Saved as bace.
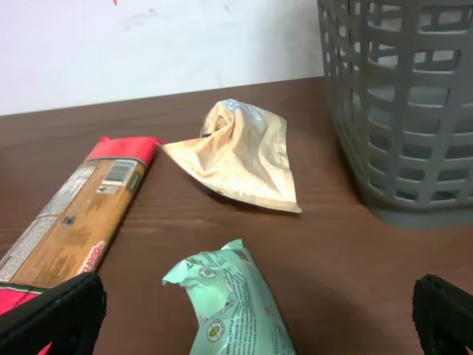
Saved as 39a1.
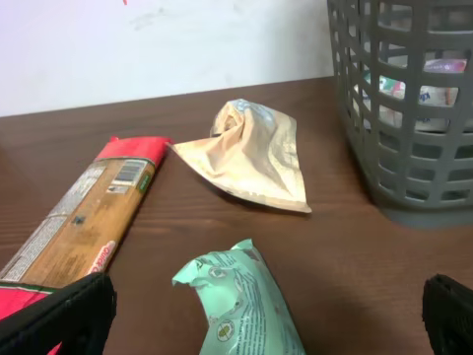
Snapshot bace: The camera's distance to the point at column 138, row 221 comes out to 36.0 cm.
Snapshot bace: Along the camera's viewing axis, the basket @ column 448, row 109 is 19.5 cm out.
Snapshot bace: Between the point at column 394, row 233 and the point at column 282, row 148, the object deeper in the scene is the point at column 282, row 148.
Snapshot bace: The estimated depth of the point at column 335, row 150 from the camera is 40.7 cm.
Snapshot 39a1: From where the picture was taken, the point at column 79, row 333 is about 8.7 cm away.
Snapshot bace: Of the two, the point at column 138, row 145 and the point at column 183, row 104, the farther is the point at column 183, row 104.
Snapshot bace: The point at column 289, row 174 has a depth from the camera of 37.8 cm.
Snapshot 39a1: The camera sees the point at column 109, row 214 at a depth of 34.7 cm.
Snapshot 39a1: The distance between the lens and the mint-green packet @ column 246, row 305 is 20.7 cm.
